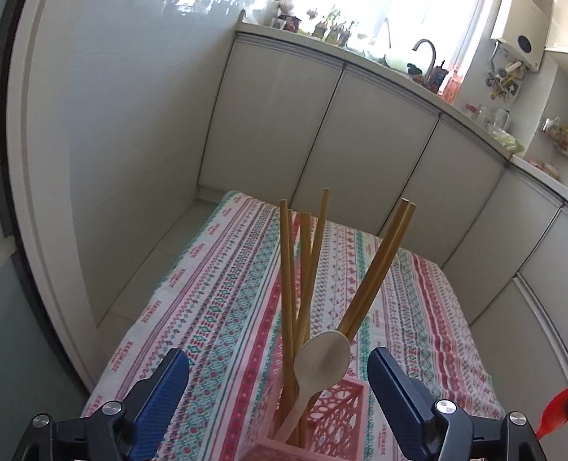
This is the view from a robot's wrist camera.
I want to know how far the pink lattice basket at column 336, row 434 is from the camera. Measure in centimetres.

~18.2 cm

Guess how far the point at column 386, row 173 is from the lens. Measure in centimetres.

~103.1 cm

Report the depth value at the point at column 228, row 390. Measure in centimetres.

~24.7 cm

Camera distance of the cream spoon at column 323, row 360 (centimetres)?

~16.0 cm

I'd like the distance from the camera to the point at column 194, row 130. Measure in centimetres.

~87.5 cm

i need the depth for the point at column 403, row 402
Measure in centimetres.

~7.1 cm

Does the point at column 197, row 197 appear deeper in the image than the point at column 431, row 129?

yes

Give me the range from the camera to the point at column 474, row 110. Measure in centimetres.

~123.3 cm

